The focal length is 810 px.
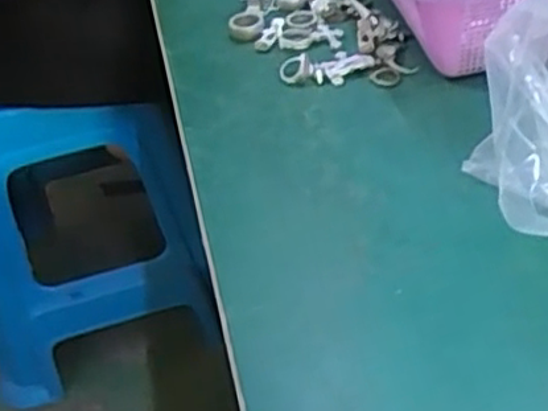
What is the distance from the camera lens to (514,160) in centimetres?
35.8

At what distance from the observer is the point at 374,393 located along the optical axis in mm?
341

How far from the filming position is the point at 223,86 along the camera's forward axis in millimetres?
535

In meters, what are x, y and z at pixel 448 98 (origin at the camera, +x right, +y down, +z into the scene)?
(0.110, -0.067, 0.497)

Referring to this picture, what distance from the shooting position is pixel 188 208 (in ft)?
3.80

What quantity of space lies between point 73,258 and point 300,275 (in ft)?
4.19

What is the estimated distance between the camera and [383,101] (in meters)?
0.50

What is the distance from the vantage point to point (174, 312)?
1.24m

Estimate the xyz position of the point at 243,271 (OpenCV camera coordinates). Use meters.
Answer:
(-0.014, 0.032, 0.407)

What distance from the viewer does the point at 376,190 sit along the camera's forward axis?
435mm

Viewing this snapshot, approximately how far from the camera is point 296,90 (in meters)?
0.52

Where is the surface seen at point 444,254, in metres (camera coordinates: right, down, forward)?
(0.084, 0.024, 0.396)

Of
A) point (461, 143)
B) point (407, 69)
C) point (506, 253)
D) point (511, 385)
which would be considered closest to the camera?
point (511, 385)

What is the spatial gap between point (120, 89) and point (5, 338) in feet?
1.51

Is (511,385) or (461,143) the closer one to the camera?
(511,385)

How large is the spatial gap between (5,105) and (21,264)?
255 millimetres

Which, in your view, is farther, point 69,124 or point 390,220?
point 69,124

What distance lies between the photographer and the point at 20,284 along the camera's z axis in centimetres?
119.1

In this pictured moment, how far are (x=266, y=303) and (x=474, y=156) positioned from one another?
0.14 metres

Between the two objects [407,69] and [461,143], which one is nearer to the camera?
[461,143]

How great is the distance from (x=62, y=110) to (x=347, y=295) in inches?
28.85

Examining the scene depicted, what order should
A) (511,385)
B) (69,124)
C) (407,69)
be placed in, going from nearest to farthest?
(511,385)
(407,69)
(69,124)

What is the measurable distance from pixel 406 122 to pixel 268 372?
0.19 m
